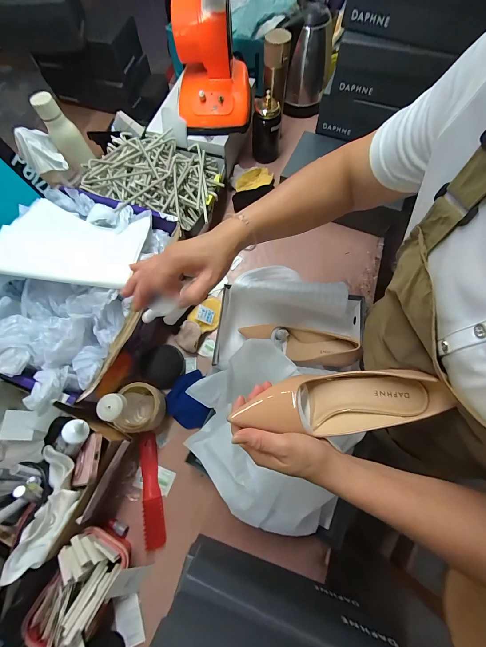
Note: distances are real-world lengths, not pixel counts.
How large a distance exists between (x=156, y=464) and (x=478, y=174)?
24.65 inches

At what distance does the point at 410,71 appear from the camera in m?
0.533

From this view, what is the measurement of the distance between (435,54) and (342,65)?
171 mm

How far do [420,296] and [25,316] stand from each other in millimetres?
606

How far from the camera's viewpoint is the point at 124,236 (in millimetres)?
567

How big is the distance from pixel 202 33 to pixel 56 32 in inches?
14.75

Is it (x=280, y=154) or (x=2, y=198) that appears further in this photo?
(x=280, y=154)

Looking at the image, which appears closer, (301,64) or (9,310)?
(9,310)

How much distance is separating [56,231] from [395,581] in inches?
64.34

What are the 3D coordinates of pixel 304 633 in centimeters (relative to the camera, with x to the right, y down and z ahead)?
(7.0, 35.2, 30.0)

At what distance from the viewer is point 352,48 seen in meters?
0.539

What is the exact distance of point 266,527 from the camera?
41.1 cm

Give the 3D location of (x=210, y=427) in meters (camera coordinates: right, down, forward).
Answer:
(-0.056, 0.179, 0.457)

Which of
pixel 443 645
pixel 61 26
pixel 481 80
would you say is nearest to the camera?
pixel 481 80

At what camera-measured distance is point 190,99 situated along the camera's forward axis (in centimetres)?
65.5

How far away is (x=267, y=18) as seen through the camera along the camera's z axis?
80.6 centimetres

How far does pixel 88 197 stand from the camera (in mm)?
564

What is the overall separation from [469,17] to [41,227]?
2.697 ft

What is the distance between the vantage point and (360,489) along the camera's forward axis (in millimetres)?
278

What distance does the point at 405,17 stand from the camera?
18.74 inches

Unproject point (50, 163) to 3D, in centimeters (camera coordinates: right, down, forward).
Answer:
(-44.6, -37.2, 61.5)

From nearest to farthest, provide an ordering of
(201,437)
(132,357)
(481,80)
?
(481,80), (201,437), (132,357)

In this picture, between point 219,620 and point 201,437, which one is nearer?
point 219,620
